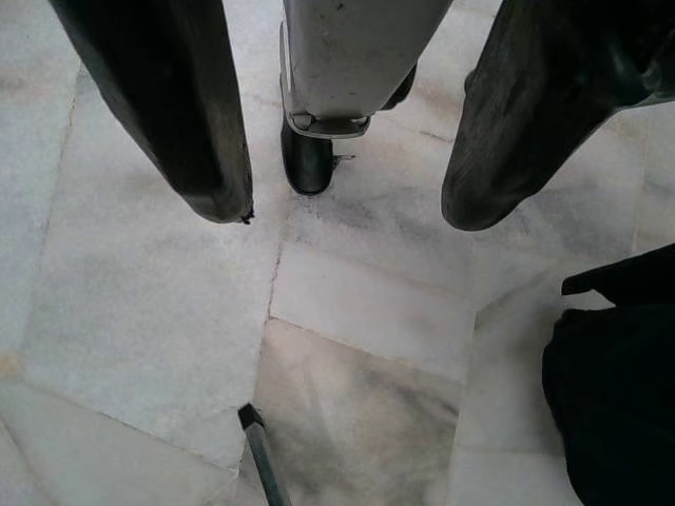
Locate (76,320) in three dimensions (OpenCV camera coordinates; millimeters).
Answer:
(-368, 88, 589)

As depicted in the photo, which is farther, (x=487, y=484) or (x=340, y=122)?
(x=487, y=484)

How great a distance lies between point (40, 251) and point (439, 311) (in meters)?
0.58

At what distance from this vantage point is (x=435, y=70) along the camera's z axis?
0.61 metres

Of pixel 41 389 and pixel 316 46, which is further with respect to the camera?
pixel 41 389

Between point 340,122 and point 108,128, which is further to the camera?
point 108,128

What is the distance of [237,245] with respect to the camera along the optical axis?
0.60 m

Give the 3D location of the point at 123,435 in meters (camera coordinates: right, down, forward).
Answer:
(-0.300, 0.251, 0.587)

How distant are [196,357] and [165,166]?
562 millimetres

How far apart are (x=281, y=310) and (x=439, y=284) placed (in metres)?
0.23

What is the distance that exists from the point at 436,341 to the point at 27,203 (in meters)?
0.62

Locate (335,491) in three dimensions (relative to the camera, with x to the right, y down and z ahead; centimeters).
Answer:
(-0.1, 34.0, 60.7)

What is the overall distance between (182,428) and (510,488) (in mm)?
497

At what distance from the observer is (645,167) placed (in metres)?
0.65

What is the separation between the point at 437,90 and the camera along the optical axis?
614mm

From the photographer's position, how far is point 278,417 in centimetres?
60.0

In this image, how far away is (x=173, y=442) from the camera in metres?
0.59

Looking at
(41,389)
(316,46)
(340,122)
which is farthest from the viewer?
(41,389)

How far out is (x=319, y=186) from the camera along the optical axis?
0.59 meters

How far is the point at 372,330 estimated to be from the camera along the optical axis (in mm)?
612

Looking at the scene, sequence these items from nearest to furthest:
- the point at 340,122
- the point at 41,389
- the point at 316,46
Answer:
the point at 316,46, the point at 340,122, the point at 41,389

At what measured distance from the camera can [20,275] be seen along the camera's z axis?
0.58 metres

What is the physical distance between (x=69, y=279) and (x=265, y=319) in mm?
282
